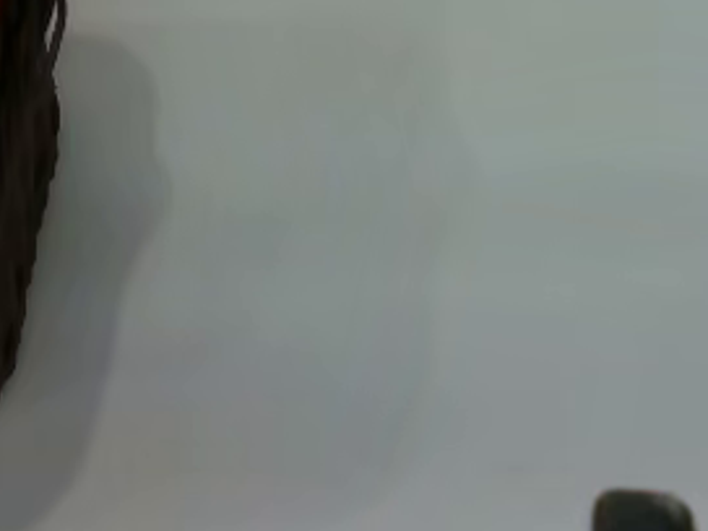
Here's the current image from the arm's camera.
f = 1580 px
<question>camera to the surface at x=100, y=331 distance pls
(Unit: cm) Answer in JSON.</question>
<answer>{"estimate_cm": 54.7}</answer>
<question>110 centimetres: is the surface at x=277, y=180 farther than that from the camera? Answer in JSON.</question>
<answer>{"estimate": false}</answer>
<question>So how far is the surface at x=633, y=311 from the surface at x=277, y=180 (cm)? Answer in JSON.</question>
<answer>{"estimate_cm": 13.5}</answer>
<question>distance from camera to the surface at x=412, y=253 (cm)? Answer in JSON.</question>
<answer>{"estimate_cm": 53.8}</answer>
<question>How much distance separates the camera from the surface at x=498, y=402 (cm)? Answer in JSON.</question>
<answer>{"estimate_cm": 50.8}</answer>
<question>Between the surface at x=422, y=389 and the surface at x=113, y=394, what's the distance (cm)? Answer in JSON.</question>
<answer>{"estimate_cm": 10.3}</answer>
